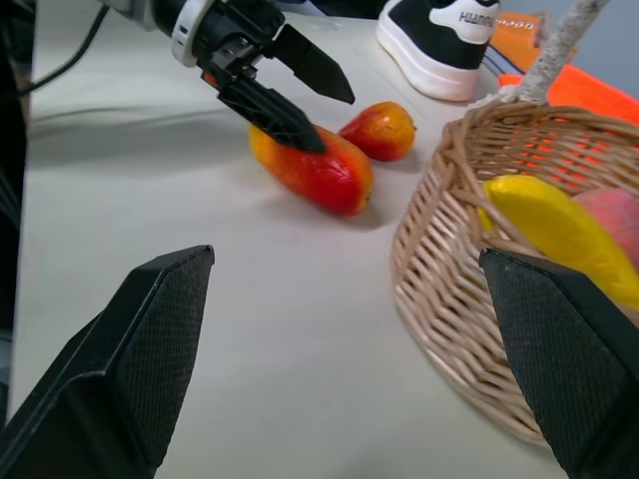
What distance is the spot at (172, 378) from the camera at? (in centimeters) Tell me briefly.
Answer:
Somewhere near 7.4 centimeters.
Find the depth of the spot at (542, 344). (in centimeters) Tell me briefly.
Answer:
7.6 centimeters from the camera.
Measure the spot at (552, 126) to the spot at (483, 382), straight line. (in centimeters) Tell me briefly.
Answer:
Close to 19.5 centimeters.
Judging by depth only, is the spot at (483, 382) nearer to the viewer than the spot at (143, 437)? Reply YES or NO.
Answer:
NO
